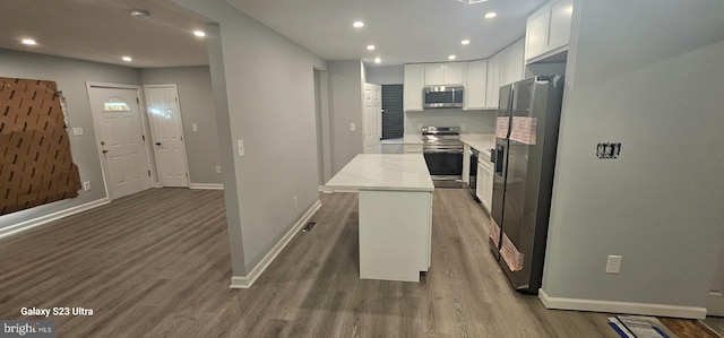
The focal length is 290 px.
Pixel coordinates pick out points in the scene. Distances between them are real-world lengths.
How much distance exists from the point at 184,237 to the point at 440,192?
396cm

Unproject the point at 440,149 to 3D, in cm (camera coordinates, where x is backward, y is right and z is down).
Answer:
(-530, 144, -35)

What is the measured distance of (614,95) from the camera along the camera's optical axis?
6.12 ft

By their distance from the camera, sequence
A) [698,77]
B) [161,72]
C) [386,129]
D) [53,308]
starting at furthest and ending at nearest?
[386,129] → [161,72] → [53,308] → [698,77]

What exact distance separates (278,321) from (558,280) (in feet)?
6.77

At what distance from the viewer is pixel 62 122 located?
4.25m

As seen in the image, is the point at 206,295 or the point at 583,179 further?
the point at 206,295

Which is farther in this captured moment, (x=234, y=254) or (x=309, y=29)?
(x=309, y=29)

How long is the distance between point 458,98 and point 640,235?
3.81 meters

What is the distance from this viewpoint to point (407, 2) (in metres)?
2.34

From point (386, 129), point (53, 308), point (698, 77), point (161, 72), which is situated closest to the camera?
point (698, 77)

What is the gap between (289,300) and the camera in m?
2.33

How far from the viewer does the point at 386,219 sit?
246 centimetres

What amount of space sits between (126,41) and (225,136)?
220cm

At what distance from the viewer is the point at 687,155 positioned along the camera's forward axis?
185 centimetres

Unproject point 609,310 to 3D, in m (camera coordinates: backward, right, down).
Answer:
(-2.10, 1.79, 1.02)

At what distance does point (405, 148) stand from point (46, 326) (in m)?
4.83

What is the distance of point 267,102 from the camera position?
2.93 metres

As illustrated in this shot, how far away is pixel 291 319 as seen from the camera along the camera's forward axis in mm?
2105

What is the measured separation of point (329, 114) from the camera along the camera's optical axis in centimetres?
523

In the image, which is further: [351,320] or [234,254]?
[234,254]

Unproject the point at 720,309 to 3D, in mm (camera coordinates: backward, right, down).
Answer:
(-2031, 2511, 984)

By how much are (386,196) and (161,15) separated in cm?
230
